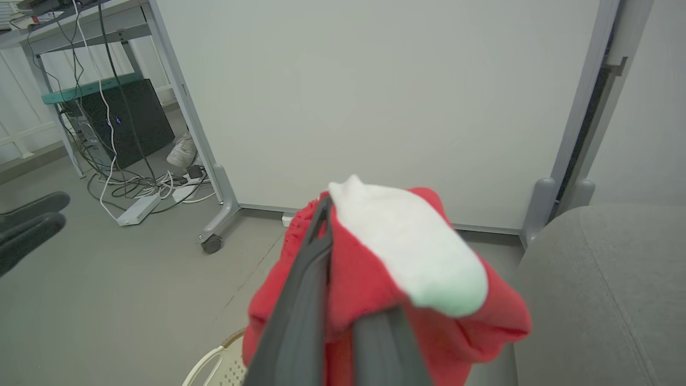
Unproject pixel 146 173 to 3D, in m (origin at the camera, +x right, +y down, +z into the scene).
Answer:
(-1.123, -0.105, 1.493)

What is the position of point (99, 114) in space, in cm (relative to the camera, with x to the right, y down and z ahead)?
(-136.0, -44.0, 142.7)

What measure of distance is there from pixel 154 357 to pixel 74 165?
1.72m

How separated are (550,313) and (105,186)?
1.94 m

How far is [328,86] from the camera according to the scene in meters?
0.63

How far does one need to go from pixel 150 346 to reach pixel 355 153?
69.9cm

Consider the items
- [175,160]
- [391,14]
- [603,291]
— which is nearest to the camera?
[603,291]

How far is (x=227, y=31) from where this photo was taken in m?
0.63

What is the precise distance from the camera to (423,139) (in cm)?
63.2

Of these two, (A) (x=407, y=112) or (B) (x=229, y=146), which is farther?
(B) (x=229, y=146)

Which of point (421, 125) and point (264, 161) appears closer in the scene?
point (421, 125)

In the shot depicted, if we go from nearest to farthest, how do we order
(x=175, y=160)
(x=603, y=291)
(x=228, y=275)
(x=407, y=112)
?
1. (x=603, y=291)
2. (x=407, y=112)
3. (x=228, y=275)
4. (x=175, y=160)

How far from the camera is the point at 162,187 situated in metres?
1.30

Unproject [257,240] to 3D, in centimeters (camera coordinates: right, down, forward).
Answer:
(-28.1, 16.6, 88.7)

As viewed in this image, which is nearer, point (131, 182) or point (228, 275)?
point (228, 275)

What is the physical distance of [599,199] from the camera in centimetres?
58.1

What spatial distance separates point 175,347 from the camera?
606 millimetres

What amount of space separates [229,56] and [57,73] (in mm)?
1412

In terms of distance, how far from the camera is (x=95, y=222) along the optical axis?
1130 millimetres

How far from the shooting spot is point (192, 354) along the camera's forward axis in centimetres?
58.7

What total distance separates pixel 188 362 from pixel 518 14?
3.197 ft

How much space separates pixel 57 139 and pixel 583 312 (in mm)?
3064

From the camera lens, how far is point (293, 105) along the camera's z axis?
0.69 meters
